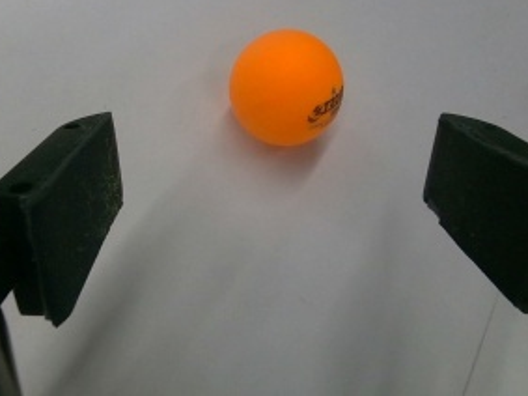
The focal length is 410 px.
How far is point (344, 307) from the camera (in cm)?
13.5
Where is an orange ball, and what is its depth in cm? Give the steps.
Pixel: (288, 81)
Edges: (286, 30), (286, 144)
Size in the image = 144 - 30 = 114 px
Real size: about 3.7 cm
Depth = focal length * real size / size in the image = 410 * 3.7 / 114 = 13.3 cm
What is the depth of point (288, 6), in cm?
19.2
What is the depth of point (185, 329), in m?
0.122
